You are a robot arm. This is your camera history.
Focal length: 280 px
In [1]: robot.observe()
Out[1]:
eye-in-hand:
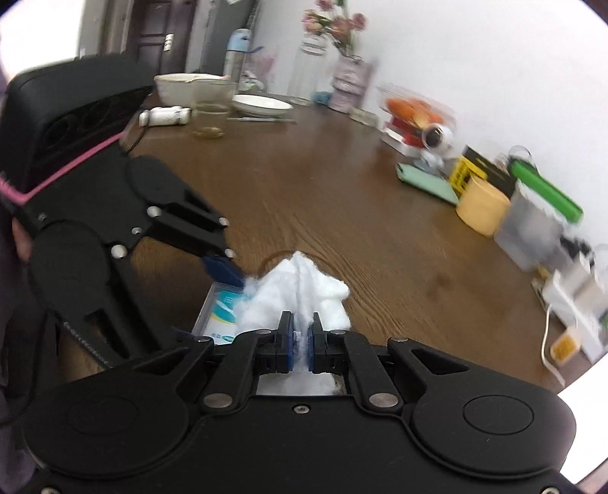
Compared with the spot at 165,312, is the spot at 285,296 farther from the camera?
no
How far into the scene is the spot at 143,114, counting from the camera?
About 45.7 centimeters from the camera.
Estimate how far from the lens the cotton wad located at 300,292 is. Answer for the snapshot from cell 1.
Roughly 15.4 centimeters from the viewpoint.
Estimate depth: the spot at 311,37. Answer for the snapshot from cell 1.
Around 78.3 centimeters.
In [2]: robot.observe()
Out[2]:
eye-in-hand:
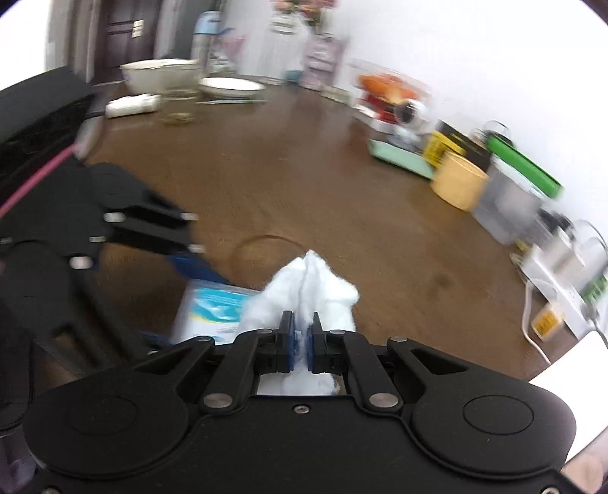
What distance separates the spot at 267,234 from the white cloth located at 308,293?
The distance is about 13.2 centimeters.
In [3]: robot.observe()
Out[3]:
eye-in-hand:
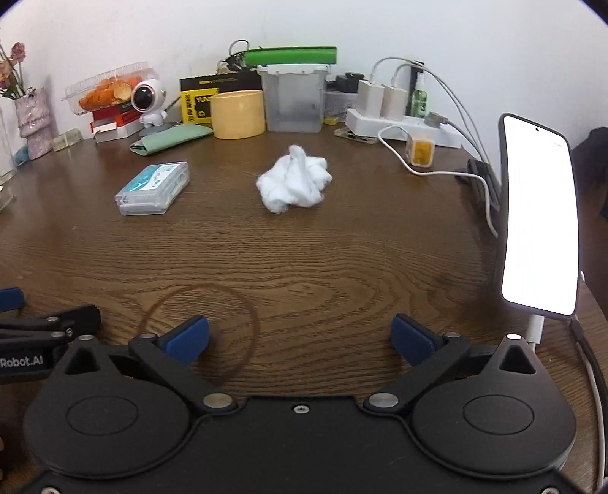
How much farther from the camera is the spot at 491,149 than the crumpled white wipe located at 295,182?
Around 29.2 centimeters deeper.
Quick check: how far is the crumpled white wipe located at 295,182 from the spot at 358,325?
My estimate is 13.6 centimeters.
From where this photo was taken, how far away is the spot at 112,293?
Depth: 17.5 centimeters.
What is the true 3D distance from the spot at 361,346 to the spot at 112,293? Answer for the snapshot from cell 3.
About 17.8 centimeters.
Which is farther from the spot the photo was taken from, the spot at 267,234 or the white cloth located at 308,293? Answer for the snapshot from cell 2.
That would be the spot at 267,234.
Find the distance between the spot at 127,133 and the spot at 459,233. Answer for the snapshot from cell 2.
The distance is about 57.1 centimeters.
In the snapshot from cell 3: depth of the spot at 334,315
The camera is 16.5 centimeters from the spot at 334,315.
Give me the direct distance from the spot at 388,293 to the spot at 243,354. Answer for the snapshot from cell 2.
I get 20.0 centimeters.
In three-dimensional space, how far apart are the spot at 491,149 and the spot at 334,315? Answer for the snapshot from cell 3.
Approximately 63.7 centimeters.
